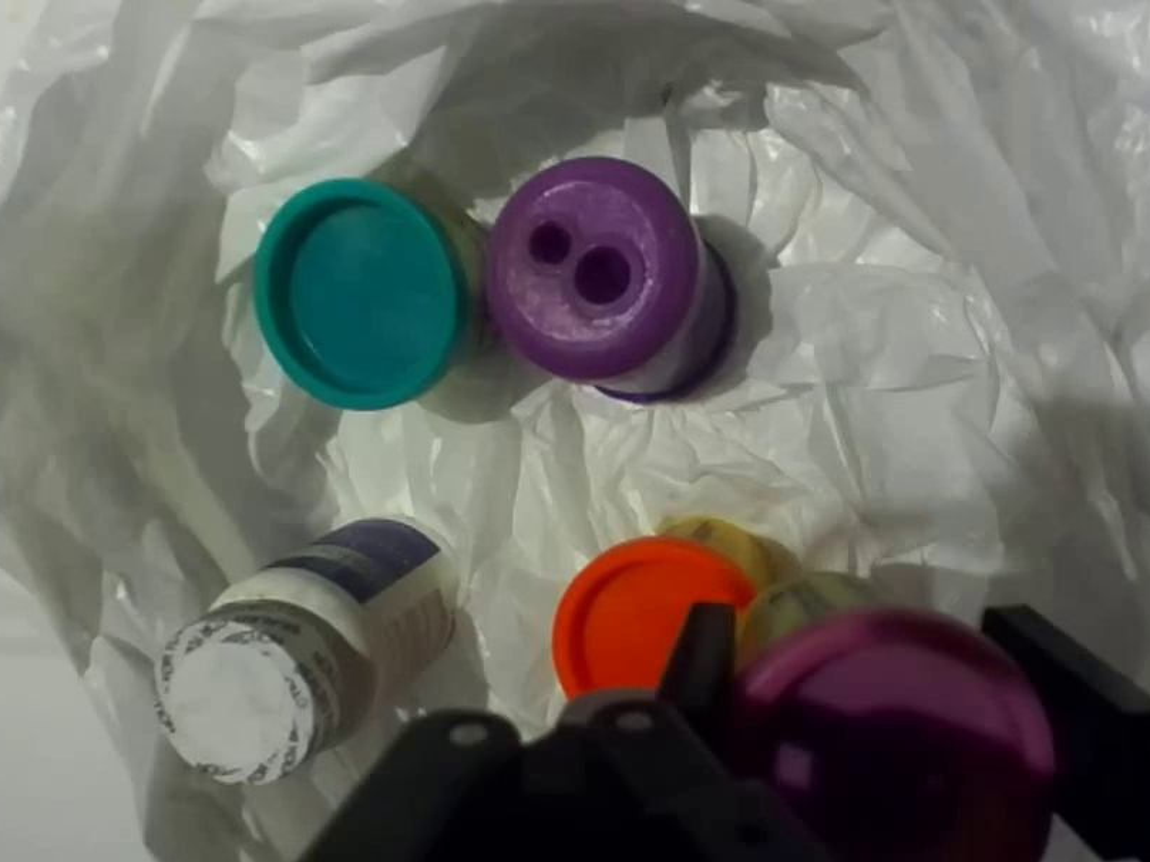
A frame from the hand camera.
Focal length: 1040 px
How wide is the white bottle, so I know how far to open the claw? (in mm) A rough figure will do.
41 millimeters
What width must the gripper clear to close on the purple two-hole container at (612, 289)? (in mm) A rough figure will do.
44 millimeters
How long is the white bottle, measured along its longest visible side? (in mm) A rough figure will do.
85 millimeters
